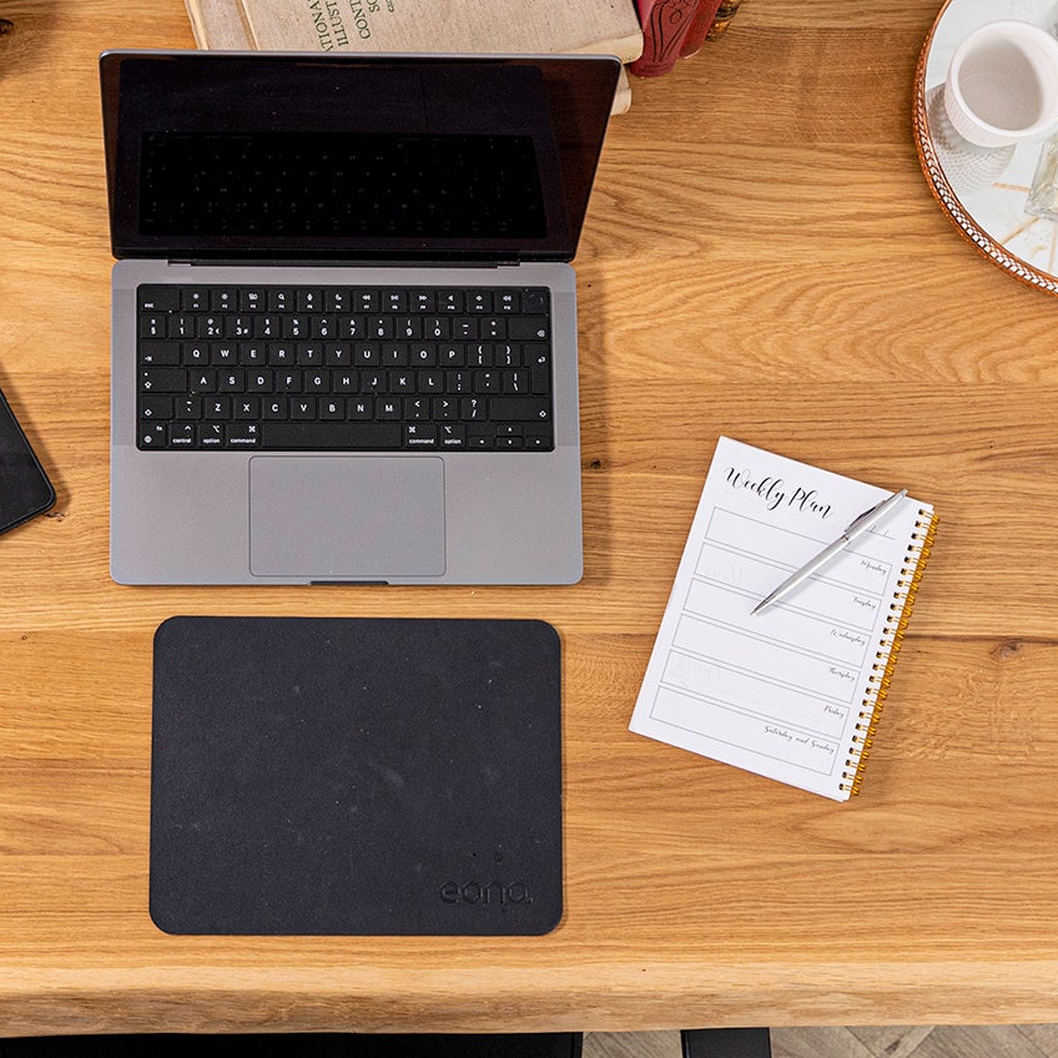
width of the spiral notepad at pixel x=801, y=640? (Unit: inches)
6.0
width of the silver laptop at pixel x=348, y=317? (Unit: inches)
12.0
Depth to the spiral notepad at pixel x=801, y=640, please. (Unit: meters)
1.191
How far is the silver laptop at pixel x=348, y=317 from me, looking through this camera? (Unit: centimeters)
120.0
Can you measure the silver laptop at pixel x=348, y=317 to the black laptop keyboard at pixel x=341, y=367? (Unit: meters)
0.034
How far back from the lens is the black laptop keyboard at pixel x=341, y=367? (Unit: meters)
1.201
